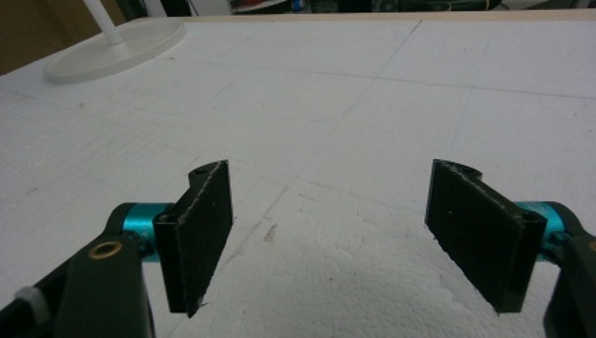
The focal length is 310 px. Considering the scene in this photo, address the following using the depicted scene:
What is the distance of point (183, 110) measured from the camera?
277mm

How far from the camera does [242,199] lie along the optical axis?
0.584 ft

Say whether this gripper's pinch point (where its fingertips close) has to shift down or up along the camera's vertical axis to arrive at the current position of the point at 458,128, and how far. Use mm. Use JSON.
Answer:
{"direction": "up", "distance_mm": 31}

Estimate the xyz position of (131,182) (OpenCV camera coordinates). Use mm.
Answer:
(-115, 10, 211)

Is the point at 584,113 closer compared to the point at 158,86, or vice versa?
the point at 584,113

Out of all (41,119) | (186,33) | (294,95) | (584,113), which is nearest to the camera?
(584,113)

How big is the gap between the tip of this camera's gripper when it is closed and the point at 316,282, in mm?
46

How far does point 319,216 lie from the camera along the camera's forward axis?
158 mm

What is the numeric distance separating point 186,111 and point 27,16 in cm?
138.5

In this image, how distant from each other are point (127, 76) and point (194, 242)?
38.0 cm

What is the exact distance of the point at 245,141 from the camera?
22.1 centimetres

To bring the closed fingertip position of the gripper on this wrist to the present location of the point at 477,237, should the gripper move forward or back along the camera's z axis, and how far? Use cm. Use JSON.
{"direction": "back", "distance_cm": 3.4}

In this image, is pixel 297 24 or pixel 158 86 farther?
pixel 297 24

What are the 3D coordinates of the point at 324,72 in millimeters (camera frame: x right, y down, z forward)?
(24, -88, 279)

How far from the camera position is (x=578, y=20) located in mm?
262

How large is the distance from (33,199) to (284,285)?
207 mm

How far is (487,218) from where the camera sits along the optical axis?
0.074 metres

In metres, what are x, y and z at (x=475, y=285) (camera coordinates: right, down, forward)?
(0.047, 0.030, 0.079)

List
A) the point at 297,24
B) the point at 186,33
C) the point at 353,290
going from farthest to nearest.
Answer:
the point at 186,33, the point at 297,24, the point at 353,290

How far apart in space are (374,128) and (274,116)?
0.079 m

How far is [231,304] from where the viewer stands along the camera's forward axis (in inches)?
5.17

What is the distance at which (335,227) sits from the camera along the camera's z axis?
151mm

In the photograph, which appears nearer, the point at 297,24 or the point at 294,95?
the point at 294,95

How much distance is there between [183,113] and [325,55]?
149 millimetres

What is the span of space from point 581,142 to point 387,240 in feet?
0.396

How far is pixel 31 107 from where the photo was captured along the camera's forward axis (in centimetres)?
36.3

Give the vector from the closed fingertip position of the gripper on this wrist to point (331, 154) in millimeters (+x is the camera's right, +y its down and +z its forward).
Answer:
(12, -16, 80)
